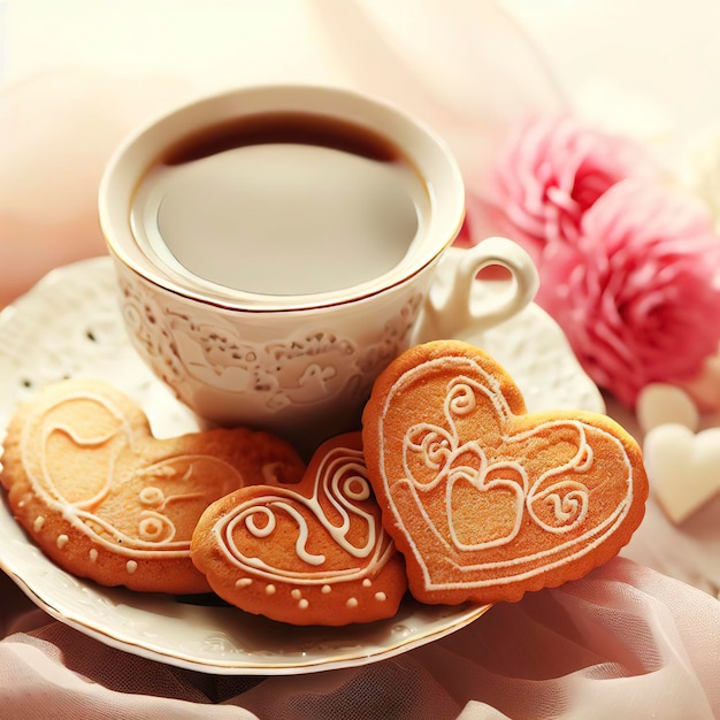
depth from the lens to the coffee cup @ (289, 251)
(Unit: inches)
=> It's 14.7 in away.
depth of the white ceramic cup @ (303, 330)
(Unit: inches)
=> It's 13.8 in away.
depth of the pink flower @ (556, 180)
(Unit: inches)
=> It's 18.2 in away.
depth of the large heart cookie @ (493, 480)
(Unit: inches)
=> It's 13.9 in away.
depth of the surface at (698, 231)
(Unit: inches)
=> It's 17.8 in away.
